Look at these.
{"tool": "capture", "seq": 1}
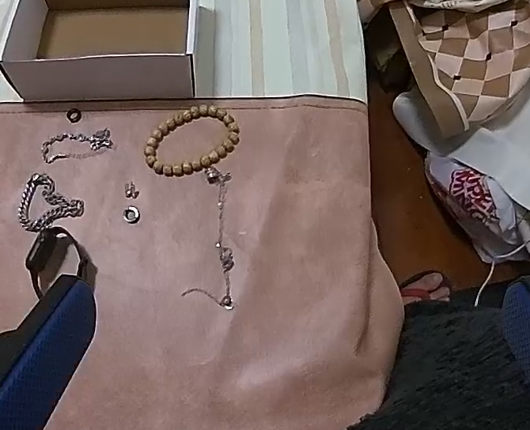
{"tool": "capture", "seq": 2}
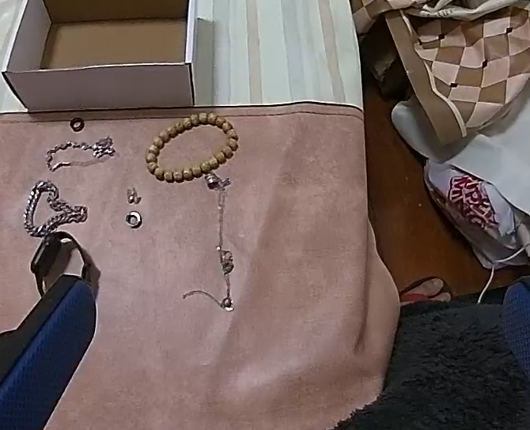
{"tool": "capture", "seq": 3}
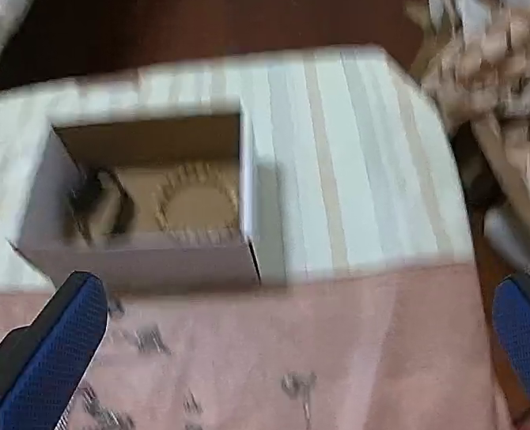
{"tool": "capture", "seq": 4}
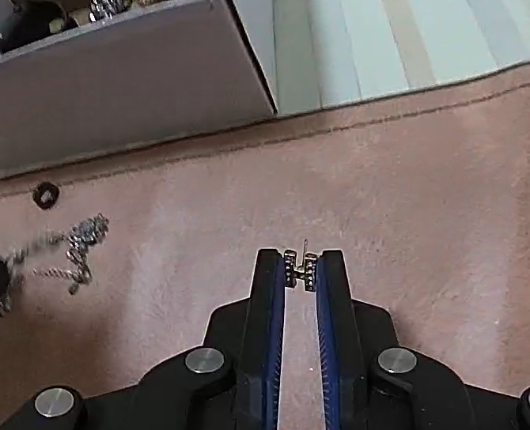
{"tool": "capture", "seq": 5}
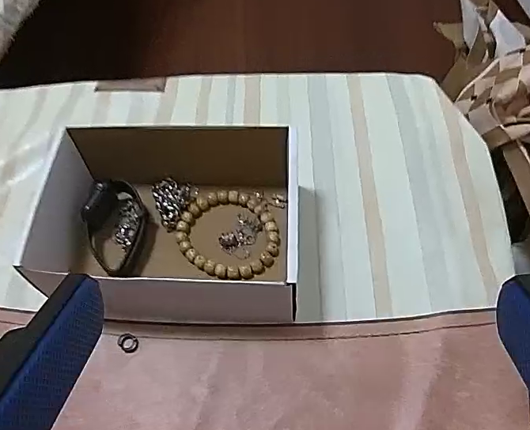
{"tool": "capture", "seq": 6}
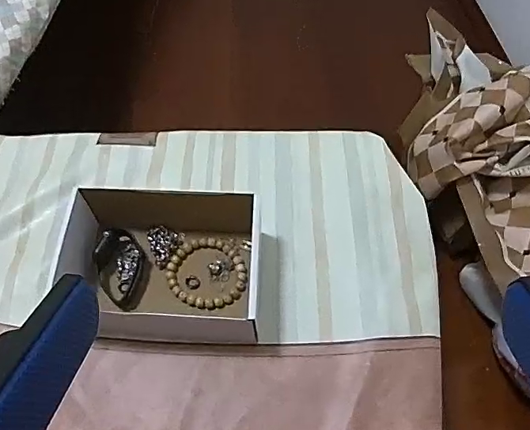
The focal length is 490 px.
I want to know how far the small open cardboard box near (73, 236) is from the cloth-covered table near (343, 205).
26.8 cm
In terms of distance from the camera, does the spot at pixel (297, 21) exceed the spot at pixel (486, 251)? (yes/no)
yes
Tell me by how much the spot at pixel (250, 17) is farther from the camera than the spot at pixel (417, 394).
94.1 cm
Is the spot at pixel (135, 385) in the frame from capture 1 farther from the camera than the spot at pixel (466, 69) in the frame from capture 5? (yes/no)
no
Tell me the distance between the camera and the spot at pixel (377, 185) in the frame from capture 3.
39.8 cm
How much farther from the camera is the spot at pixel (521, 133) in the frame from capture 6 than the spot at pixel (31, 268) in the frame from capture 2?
36.8 cm
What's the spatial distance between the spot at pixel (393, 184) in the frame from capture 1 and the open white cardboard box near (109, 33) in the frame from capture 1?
61.7 cm
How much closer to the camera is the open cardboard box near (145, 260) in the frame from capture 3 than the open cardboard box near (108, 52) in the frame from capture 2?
14.0 cm
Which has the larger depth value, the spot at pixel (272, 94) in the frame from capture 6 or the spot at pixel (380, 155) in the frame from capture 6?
the spot at pixel (272, 94) in the frame from capture 6
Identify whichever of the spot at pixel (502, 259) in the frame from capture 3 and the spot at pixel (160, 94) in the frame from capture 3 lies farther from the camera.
the spot at pixel (502, 259) in the frame from capture 3
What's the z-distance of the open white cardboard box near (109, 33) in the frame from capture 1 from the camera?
45.8 cm
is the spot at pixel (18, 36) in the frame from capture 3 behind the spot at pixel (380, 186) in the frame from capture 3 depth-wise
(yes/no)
yes
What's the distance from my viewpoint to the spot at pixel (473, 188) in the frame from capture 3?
79.4 cm
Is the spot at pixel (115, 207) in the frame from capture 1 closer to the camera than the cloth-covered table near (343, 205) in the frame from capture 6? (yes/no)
yes
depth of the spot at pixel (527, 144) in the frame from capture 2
75.9 cm
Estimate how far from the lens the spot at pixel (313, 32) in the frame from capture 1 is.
47.6 cm
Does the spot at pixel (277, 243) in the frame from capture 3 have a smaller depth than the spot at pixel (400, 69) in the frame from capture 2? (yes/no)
yes
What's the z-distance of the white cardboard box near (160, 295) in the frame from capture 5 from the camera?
29.2 cm
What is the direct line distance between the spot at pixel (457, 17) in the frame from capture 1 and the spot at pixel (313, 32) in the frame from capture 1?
47.8 cm
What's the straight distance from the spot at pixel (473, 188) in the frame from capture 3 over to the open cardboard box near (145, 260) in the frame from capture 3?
64.4 cm
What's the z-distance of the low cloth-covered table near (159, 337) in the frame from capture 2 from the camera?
38.8 cm
